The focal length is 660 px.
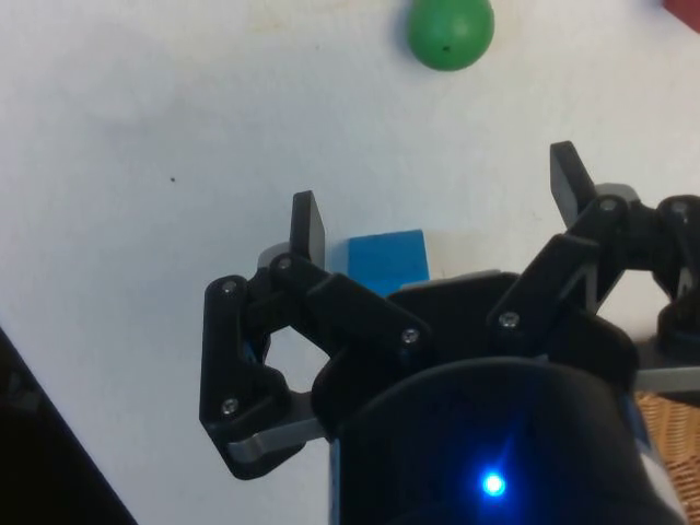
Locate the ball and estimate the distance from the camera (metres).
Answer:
(451,31), 0.321 metres

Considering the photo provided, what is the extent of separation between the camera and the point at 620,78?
373 millimetres

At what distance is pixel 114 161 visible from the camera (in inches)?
16.12

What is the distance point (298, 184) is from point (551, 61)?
0.536ft

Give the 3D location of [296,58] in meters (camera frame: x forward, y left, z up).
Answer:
(0.370, 0.031, 0.120)

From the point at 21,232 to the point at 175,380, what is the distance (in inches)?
6.24

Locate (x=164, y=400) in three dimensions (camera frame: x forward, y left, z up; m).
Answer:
(0.538, 0.151, -0.102)

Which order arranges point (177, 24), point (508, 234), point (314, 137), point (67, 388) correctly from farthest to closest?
point (67, 388)
point (508, 234)
point (314, 137)
point (177, 24)

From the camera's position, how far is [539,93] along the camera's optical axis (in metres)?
0.379

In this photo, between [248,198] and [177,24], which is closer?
[177,24]

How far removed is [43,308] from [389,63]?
302mm

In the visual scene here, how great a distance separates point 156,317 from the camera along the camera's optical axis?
48.5 centimetres

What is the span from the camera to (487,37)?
0.328 metres

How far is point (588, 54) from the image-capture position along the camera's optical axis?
0.366m

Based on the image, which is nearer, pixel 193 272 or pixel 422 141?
pixel 422 141

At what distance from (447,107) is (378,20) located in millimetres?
64

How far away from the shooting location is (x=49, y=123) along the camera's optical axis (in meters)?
0.395

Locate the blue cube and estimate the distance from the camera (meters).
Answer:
[383,259], 0.417 meters

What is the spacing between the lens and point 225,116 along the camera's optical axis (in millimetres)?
391
